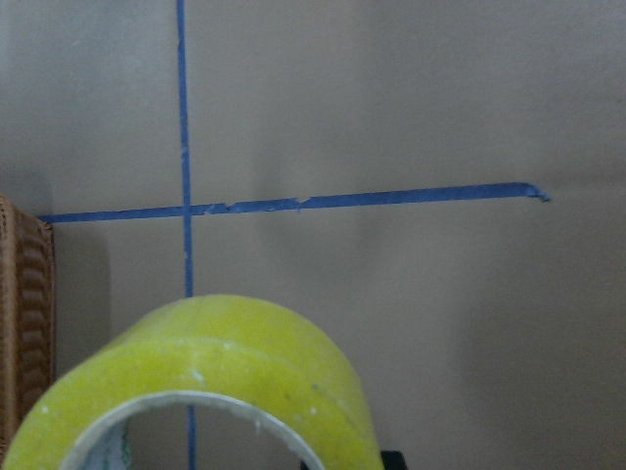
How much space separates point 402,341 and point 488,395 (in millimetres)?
70

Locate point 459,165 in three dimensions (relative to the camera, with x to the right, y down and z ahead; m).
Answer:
(0.107, -0.050, 0.333)

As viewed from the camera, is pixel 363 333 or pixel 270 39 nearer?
pixel 363 333

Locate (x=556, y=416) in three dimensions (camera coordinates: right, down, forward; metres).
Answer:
(0.162, 0.123, 0.302)

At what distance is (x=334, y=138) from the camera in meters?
0.380

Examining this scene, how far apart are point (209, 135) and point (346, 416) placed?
1.245ft

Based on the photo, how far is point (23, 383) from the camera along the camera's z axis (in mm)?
506

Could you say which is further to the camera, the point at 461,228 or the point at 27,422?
the point at 461,228

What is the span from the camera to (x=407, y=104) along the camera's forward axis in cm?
35.1

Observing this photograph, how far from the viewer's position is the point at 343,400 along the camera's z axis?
0.358 feet

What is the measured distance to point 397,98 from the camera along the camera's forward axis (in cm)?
35.5

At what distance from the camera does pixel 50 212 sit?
1.822 feet

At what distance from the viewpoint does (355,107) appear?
37.1 centimetres

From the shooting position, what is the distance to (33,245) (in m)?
0.524

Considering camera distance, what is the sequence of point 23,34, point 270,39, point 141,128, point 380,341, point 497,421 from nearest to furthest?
point 497,421
point 380,341
point 270,39
point 141,128
point 23,34

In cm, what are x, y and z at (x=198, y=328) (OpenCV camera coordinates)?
(-2.8, 2.3, 11.0)

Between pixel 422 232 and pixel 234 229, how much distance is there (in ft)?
0.583

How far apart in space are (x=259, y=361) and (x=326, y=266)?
0.916 ft

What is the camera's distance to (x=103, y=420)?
0.103 m

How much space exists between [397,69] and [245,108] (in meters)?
0.147

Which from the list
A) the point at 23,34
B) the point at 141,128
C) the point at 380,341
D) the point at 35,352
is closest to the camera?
the point at 380,341

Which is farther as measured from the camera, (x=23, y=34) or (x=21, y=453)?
(x=23, y=34)

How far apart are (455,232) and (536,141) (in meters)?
0.082
